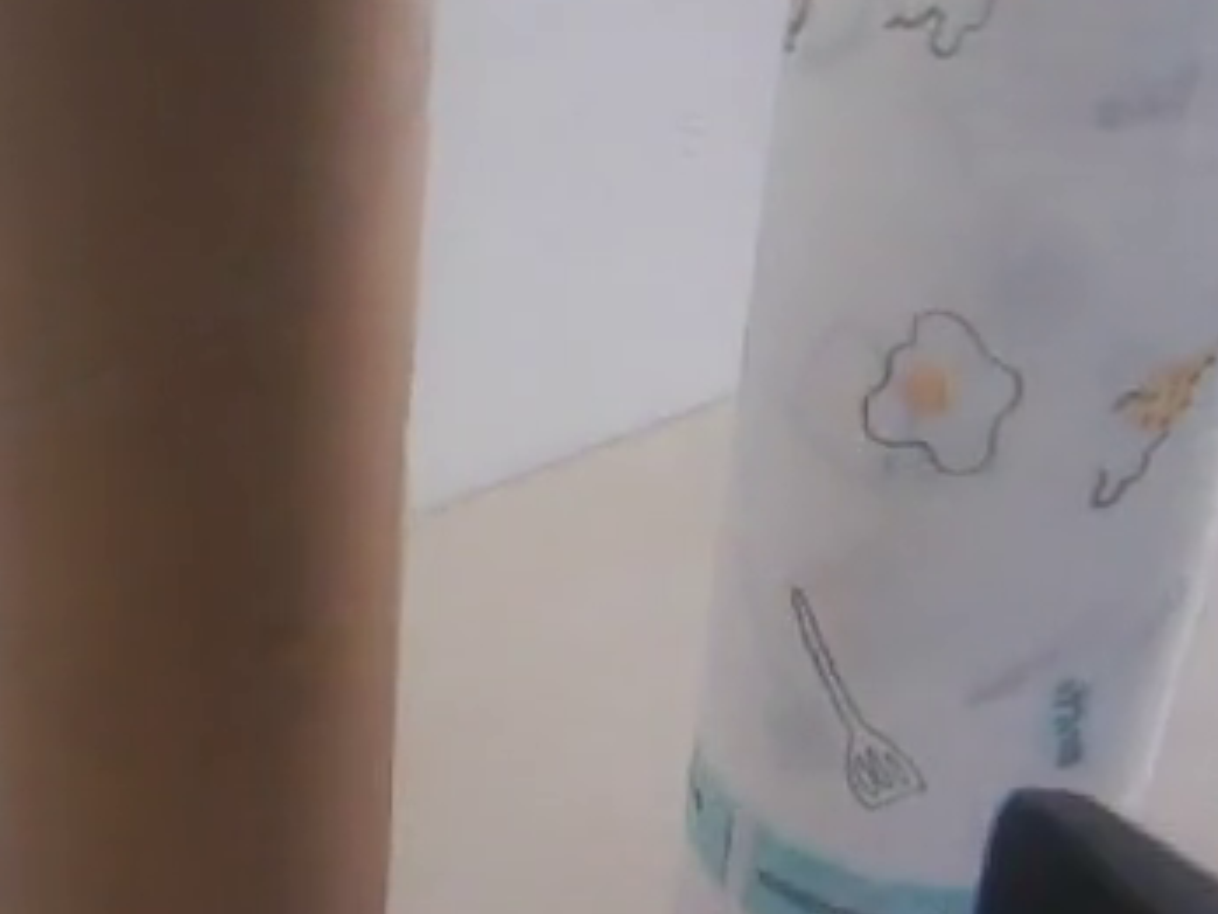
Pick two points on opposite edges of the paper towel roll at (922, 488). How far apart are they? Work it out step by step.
True span ≈ 7.5 cm
Edge pixels: (736, 458), (1213, 535)
Span in the image = √((1213 − 736)² + (535 − 458)²) = 483 px
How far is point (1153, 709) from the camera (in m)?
0.290
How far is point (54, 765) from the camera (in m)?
0.178
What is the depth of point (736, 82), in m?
0.549
